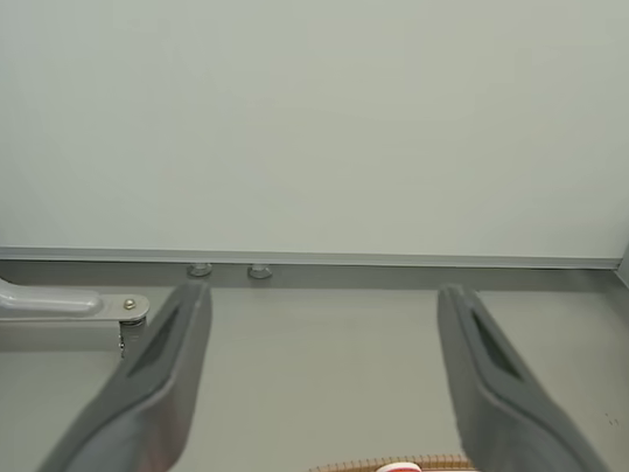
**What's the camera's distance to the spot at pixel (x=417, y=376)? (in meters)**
0.793

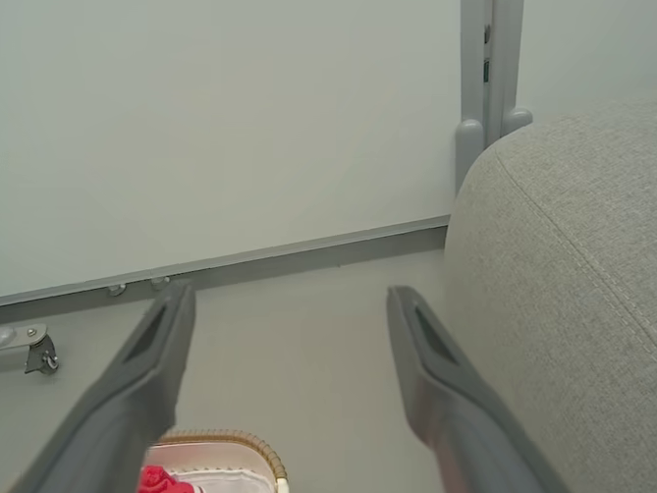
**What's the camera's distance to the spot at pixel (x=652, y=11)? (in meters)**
0.715

